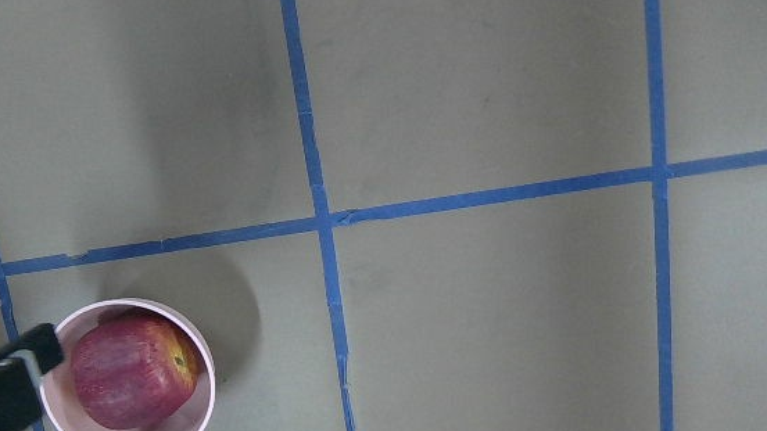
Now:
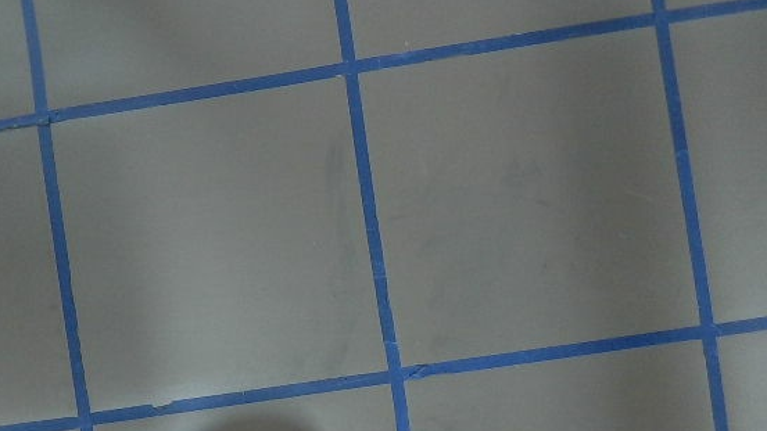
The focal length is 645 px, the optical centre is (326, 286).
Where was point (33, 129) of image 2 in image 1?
out of view
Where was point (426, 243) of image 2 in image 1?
[356, 73]
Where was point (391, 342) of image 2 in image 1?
[318, 186]
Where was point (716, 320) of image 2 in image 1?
[669, 161]
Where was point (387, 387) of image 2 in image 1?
[314, 234]
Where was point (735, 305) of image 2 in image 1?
[691, 143]
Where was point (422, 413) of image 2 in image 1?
[351, 261]
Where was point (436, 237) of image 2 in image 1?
[367, 67]
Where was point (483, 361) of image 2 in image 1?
[416, 205]
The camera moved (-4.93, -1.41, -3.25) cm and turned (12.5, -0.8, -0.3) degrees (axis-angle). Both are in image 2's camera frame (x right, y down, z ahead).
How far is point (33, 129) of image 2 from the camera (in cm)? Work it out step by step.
Match in image 1: out of view, so can't triangulate
Depth ~ 50.3 cm
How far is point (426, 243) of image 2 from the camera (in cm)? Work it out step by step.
Match in image 1: (356, 73)
Lens distortion: small
Without the rotation = (356, 73) rotated by (-12.5, 0.8, 0.3) degrees = (364, 221)
Disparity in x = 364 - 426 = -62 px
Pixels from centre = 364 - 326 = 38 px
Depth = (focal length * move right - pixels from centre * move ahead) / disparity = (645 * (-4.93) - 38 * (-3.25)) / (-62) = (-3179.85 - (-123.5)) / (-62) = -3056.35 / (-62) = 49.3 cm
